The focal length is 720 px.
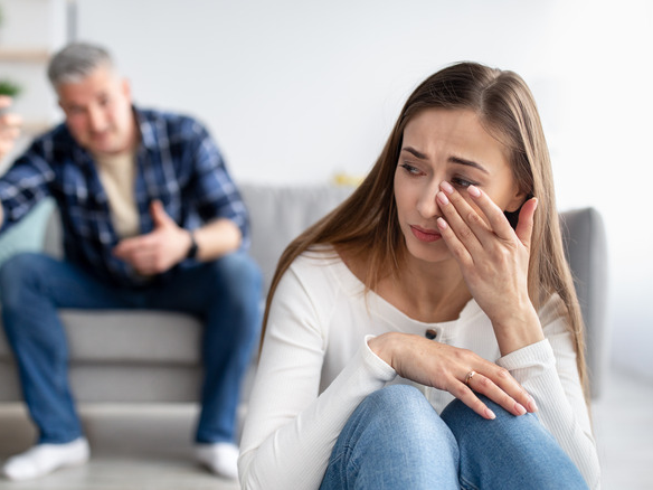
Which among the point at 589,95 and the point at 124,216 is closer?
the point at 124,216

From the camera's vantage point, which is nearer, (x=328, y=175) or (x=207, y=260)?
(x=207, y=260)

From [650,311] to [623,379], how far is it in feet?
1.20

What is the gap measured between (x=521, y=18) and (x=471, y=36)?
13.2 inches

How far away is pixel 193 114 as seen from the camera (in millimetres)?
4640

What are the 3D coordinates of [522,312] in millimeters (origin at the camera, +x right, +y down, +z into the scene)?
(260, 90, 960)

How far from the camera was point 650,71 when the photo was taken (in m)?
3.67

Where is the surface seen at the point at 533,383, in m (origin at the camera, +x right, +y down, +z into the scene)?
(0.28, 0.18, 0.96)

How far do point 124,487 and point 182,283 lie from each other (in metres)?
0.55

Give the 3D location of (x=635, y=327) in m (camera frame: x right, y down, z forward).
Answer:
(1.61, 0.43, 3.79)

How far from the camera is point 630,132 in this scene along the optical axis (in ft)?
12.5

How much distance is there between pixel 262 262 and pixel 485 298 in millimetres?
1543

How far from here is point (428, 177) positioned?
1.00 meters

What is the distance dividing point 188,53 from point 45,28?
0.91 meters

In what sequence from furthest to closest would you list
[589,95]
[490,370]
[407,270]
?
[589,95]
[407,270]
[490,370]

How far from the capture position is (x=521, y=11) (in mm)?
4725

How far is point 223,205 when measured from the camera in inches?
80.3

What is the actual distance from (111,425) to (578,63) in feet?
11.8

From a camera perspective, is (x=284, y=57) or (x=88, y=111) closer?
(x=88, y=111)

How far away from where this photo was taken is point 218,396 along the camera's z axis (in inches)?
74.4

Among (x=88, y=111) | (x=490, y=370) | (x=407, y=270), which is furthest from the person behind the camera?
(x=88, y=111)

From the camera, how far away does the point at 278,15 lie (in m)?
4.69

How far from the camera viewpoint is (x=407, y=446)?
810mm
